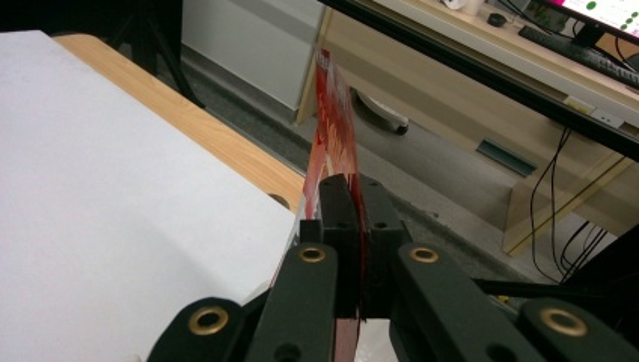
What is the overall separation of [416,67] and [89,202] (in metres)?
1.19

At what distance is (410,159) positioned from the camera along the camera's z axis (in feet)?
5.70

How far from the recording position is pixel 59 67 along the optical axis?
1.705 ft

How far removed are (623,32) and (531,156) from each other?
1.691 ft

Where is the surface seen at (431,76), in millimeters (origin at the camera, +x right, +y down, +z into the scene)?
(430, -398, 1244)

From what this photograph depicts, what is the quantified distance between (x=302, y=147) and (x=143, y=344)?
133.1cm

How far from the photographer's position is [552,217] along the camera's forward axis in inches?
48.87

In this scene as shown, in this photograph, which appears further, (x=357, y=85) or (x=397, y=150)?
(x=397, y=150)

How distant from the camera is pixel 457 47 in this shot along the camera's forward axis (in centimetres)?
112.0

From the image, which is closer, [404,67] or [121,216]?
[121,216]

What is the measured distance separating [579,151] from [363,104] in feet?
3.81

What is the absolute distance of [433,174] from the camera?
66.70 inches

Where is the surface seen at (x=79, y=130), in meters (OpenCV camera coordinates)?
(-0.323, -0.068, 0.438)

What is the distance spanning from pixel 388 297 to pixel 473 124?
1324 mm

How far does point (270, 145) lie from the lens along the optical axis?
4.978 feet

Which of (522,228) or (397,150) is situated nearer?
(522,228)

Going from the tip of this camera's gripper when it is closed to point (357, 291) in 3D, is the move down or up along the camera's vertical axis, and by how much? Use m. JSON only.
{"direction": "down", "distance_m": 0.021}

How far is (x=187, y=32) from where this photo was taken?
1.75m

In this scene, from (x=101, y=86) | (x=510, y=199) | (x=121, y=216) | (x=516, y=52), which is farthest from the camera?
(x=510, y=199)

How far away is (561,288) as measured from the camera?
1.02 meters

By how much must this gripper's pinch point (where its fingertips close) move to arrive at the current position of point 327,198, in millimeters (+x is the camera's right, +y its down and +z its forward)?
(-6, -1, -18)

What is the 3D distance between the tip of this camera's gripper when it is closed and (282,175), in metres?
0.41

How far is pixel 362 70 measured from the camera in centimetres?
138.0

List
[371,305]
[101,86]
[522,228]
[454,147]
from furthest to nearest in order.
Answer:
1. [454,147]
2. [522,228]
3. [101,86]
4. [371,305]

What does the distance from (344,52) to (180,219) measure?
119.3 cm

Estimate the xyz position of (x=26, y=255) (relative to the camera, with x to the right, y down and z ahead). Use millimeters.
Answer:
(-277, 71, 307)

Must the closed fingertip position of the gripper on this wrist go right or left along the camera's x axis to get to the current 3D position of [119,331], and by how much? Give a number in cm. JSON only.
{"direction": "left", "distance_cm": 18.3}
